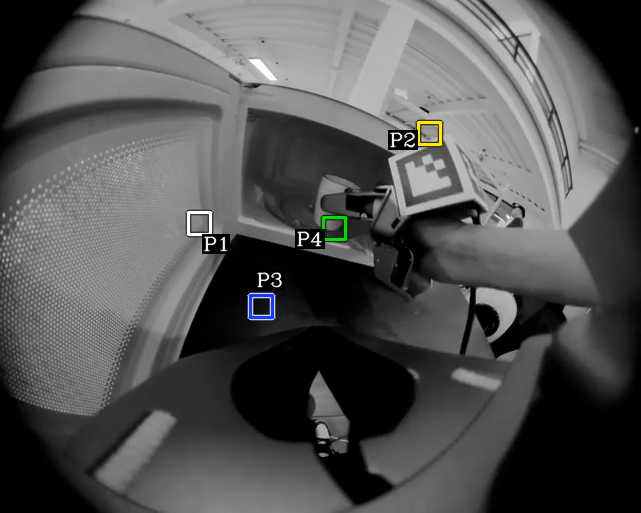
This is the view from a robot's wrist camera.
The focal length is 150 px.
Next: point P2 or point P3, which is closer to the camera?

The nearer one is point P3.

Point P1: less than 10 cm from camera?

No.

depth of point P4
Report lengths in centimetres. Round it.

Close to 31 cm.

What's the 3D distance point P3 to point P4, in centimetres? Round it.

Roughly 20 cm in a straight line.

